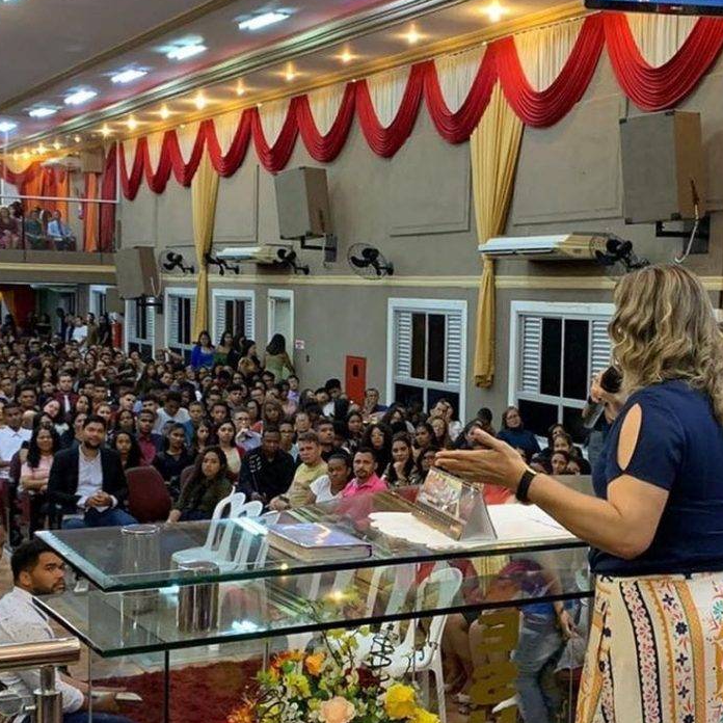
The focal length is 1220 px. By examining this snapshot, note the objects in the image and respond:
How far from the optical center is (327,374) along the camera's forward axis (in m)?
15.7

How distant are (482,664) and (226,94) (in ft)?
51.5

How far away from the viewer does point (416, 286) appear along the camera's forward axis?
13.9m

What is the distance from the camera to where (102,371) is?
15.8 meters

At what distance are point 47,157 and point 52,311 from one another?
588cm

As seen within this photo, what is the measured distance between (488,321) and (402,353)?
196 cm

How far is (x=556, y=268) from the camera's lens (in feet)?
38.2

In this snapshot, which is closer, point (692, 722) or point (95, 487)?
point (692, 722)

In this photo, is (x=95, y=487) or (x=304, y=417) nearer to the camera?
(x=95, y=487)

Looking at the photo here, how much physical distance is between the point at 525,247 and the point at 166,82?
853cm

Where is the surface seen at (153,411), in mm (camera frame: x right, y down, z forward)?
(-1869, 452, 10872)

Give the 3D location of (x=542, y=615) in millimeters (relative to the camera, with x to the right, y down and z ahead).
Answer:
(391, 548, 2613)

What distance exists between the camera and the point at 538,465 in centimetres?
785

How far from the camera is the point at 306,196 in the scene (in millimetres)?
15316

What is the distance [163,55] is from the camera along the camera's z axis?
53.0 ft

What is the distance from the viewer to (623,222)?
10715 millimetres

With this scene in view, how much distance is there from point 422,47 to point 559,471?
23.0 feet

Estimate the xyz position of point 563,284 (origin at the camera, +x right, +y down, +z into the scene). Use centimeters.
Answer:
(190, -72, 1152)

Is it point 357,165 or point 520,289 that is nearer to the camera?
point 520,289

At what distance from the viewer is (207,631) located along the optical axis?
85.6 inches

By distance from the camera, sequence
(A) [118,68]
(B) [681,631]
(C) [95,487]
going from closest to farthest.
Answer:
1. (B) [681,631]
2. (C) [95,487]
3. (A) [118,68]

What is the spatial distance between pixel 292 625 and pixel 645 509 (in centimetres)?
68

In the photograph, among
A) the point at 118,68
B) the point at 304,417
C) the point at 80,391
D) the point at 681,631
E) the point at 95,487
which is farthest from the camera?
the point at 118,68
